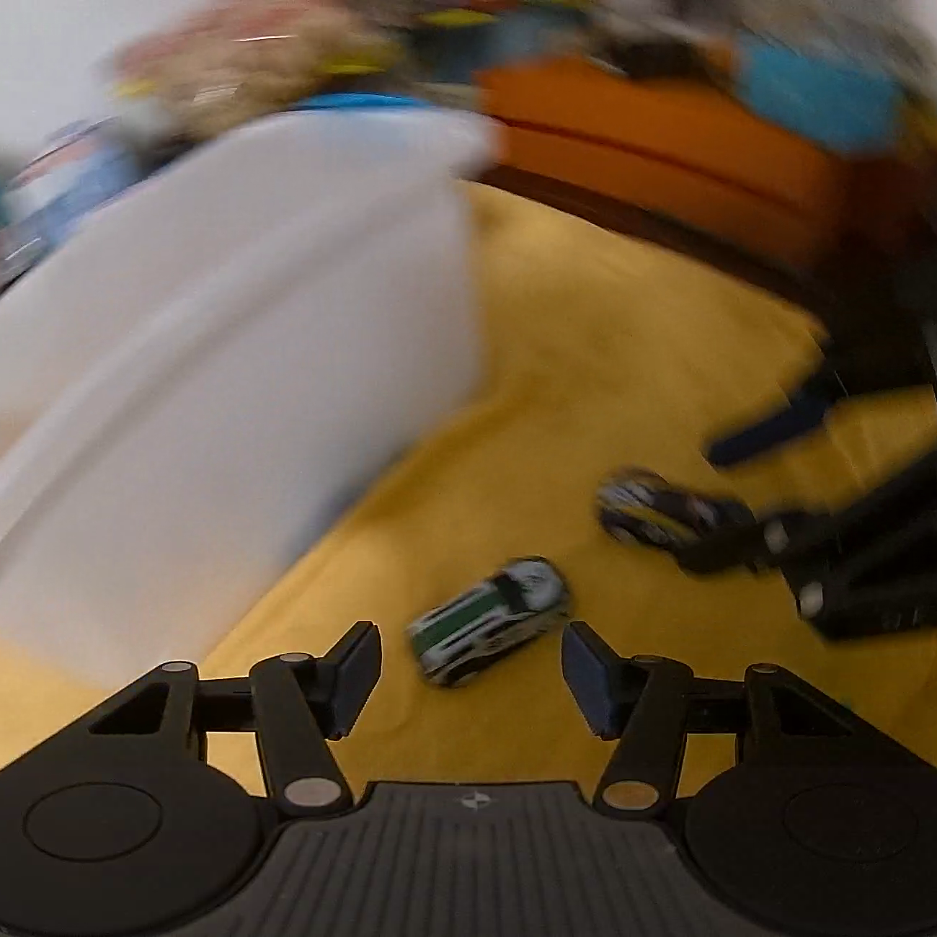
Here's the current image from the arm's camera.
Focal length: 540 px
In the real world, how wide is the white-and-green toy car at (491,619)? 2.7 cm.
Which one is farther, camera-wise: the black toy car at (673,512) or the white plastic bin? The black toy car.
What is the depth value of the orange box? 32.0 cm.
how far is the orange box at (651,145) from the black toy car at (673,512) in real life 31.0 cm.
